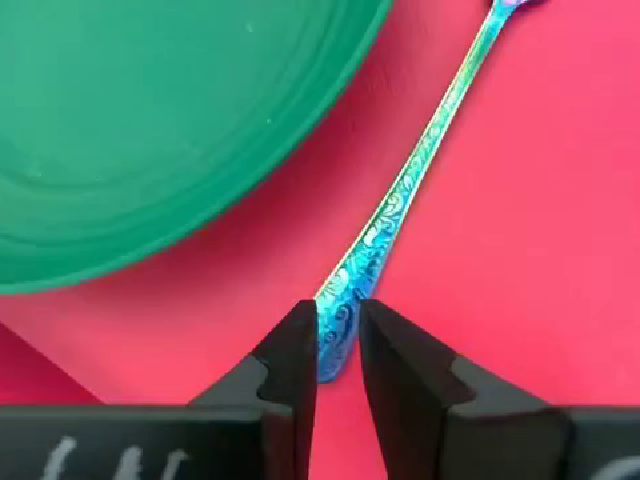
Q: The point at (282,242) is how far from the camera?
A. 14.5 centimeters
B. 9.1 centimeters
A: A
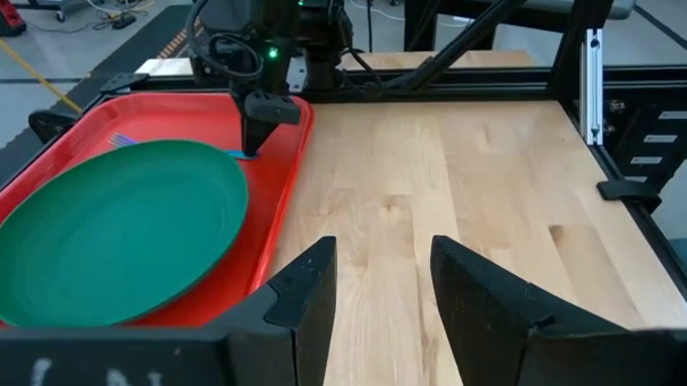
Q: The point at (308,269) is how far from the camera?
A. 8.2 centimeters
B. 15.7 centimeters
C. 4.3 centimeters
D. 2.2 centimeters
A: A
